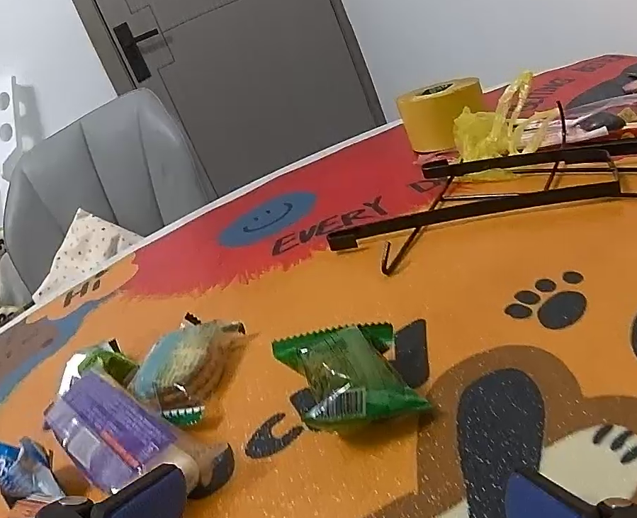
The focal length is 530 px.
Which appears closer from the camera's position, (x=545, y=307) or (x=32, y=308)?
(x=545, y=307)

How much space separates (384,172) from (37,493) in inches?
14.66

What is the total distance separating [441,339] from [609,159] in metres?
0.202

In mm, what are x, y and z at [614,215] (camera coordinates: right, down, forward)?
(177, -32, 285)

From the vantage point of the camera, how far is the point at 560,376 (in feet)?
0.654

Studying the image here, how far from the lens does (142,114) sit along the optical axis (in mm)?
1029

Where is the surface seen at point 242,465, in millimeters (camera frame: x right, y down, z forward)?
(-35, 92, 226)

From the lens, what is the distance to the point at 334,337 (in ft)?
0.729

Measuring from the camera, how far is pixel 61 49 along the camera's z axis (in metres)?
1.679

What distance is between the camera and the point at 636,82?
18.37 inches

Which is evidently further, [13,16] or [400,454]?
[13,16]

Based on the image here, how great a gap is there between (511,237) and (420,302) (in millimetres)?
74

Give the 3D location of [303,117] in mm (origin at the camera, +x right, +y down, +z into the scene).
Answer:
(-59, -545, 2002)

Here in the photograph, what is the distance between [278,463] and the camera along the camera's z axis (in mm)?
218

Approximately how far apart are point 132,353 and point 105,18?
174.9cm

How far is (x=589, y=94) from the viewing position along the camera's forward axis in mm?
491

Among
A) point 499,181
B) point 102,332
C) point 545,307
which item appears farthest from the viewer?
point 102,332

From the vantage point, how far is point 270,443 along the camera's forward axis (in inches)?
9.10

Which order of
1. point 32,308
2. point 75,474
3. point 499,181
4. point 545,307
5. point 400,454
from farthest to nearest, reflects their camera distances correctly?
point 32,308
point 499,181
point 75,474
point 545,307
point 400,454

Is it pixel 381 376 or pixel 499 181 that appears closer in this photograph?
pixel 381 376

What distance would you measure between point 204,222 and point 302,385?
324 millimetres

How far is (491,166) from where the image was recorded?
0.374 metres

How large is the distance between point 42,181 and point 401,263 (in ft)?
3.277
